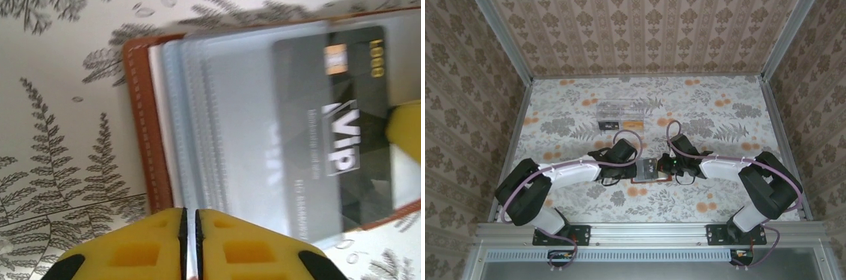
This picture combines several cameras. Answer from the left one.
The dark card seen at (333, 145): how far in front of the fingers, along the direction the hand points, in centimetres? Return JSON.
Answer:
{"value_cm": 3.5}
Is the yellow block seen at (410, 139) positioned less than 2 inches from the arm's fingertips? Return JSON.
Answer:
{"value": false}
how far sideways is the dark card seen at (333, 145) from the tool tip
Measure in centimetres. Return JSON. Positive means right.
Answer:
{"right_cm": 6.0}
